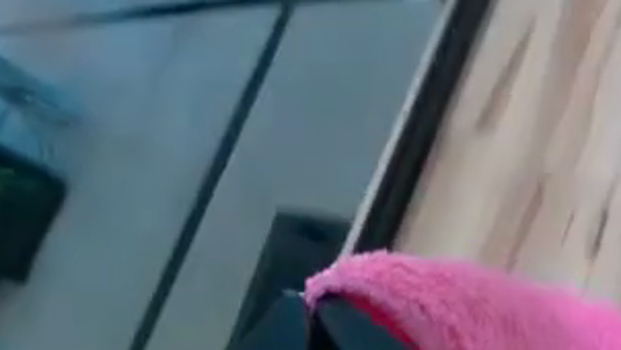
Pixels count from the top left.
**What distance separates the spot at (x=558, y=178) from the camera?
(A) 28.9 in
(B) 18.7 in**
B

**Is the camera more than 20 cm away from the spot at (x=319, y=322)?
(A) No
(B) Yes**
A

